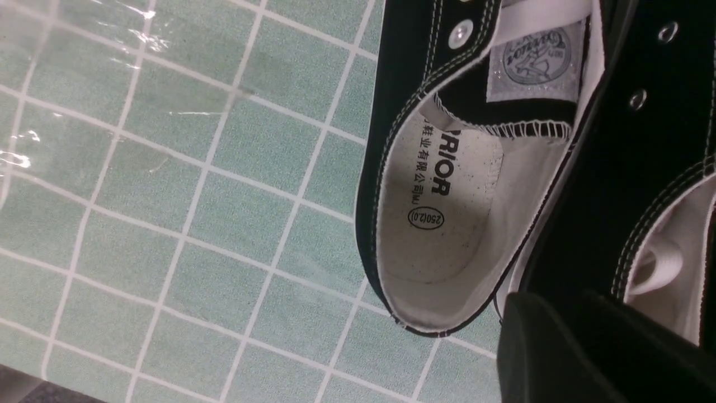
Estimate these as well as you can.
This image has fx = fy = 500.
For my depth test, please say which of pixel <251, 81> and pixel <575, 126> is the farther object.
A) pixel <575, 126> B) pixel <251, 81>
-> B
